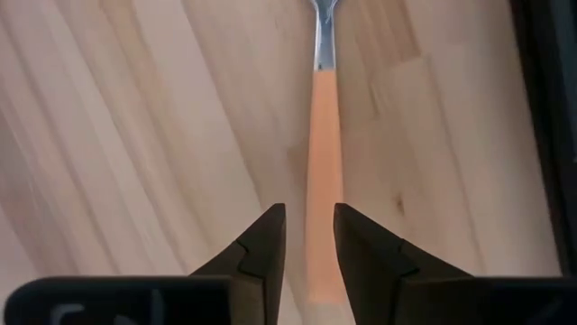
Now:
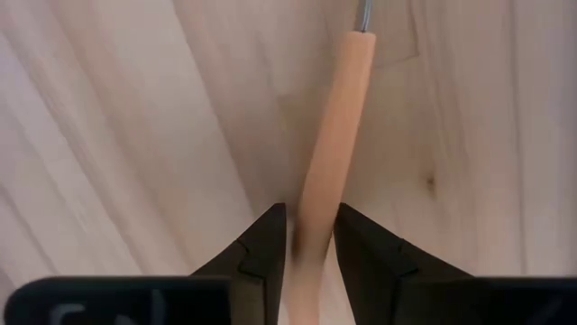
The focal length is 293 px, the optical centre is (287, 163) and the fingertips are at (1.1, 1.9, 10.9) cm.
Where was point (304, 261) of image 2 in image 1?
[309, 267]
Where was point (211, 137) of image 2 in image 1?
[237, 169]
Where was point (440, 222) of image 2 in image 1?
[411, 235]
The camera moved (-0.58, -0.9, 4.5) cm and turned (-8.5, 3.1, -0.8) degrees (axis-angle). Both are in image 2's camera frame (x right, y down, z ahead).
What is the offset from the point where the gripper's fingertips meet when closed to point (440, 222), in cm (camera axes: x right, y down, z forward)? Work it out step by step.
Match in image 1: (411, 235)
Lens distortion: small
Corrected for the turn = (411, 235) rotated by (8.5, -3.1, 0.8) degrees = (389, 191)
Disparity in x = 389 − 440 = -51 px
Pixels from centre = 389 − 287 = 102 px
Depth = (focal length × move right − pixels from centre × move ahead) / disparity = (293 × (-0.58) − 102 × 4.5) / (-51) = (-169.94 − 459) / (-51) = -628.94 / (-51) = 12.3 cm
Right of the camera = (x − centre x) × depth / focal length = (440 − 287) × 12.3 / 293 = 6.4 cm
Down from the camera = (y − centre y) × depth / focal length = (222 − 163) × 12.3 / 293 = 2.5 cm
Offset = (right, down, depth) − fingertips = (6.4, 2.5, 12.3) − (1.1, 1.9, 10.9) = (5.3, 0.6, 1.4) cm
Between the fingers? no
